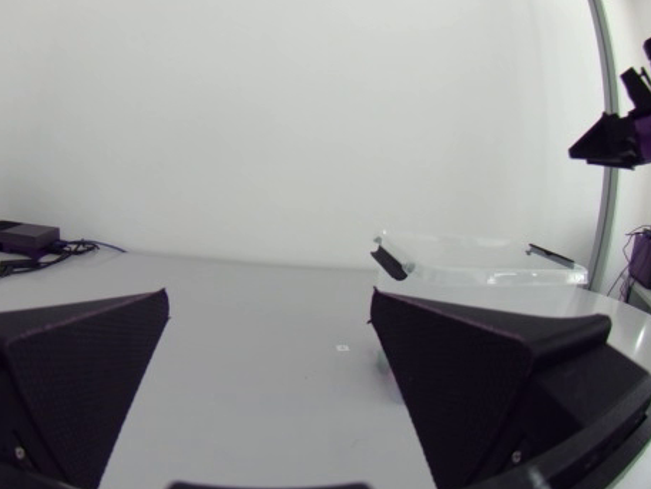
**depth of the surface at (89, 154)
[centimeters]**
64.0

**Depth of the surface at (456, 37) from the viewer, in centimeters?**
76.5

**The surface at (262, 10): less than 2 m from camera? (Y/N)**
Y

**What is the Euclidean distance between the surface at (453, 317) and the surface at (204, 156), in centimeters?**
74.7

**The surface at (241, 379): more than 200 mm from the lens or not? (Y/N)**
Y

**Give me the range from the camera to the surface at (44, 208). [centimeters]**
64.0

